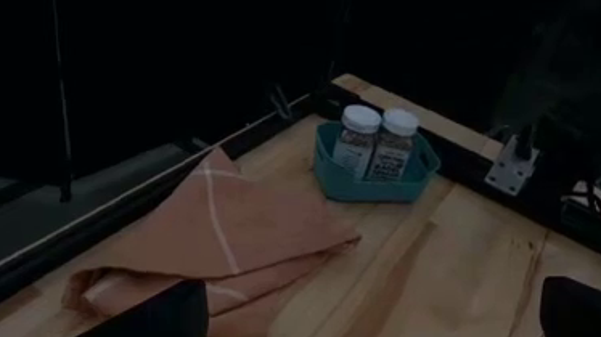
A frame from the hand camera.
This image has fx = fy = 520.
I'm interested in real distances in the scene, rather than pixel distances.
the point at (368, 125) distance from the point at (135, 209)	27.5cm
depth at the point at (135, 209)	55.4cm
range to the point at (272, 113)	77.8cm
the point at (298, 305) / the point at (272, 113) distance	35.1cm
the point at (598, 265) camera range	65.0cm
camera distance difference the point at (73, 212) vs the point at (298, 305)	128.2cm
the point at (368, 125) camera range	61.2cm
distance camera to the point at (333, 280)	54.2cm
